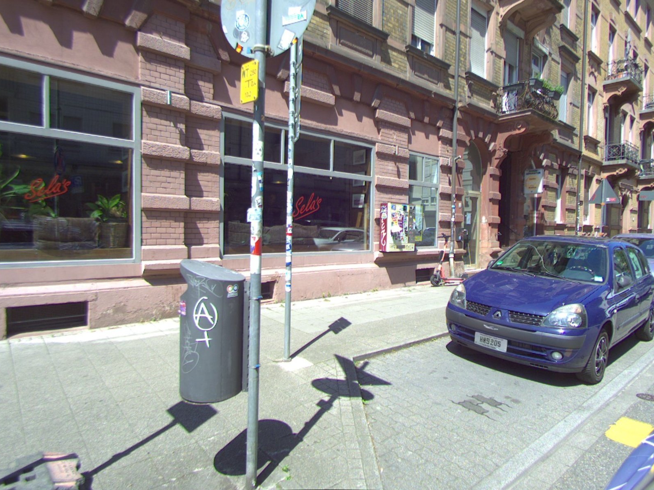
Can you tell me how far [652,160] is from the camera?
72.4 ft

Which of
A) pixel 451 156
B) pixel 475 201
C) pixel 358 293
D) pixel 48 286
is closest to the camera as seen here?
pixel 48 286

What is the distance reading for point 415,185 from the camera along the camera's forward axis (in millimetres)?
10565

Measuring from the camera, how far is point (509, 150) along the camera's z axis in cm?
1281

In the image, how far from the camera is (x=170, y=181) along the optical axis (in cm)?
578

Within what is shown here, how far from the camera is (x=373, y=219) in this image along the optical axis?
8.69 m

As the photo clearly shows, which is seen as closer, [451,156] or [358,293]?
[358,293]

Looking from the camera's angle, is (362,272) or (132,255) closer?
(132,255)

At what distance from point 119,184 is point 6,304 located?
1.85 m

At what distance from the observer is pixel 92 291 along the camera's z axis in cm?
513

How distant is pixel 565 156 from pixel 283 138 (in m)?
14.9

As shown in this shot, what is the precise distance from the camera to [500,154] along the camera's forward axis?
11614 mm

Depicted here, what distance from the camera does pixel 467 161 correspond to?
12.4 m

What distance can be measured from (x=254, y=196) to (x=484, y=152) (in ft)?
22.9

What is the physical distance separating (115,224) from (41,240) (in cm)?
85

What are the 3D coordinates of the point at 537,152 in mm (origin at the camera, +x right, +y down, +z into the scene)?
(7057, -3001, 13530)

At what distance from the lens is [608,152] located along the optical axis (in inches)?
768

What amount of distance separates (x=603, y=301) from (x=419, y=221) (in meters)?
5.90

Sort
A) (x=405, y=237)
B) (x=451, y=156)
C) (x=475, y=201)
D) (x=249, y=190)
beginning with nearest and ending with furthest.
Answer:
(x=405, y=237) < (x=451, y=156) < (x=475, y=201) < (x=249, y=190)

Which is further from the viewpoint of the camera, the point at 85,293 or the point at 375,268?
the point at 375,268

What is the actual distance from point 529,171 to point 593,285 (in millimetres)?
9592

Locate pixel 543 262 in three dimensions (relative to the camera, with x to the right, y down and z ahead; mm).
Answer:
(3194, 253, 5957)

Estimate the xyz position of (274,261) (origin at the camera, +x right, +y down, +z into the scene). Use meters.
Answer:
(-0.93, 0.29, 7.12)
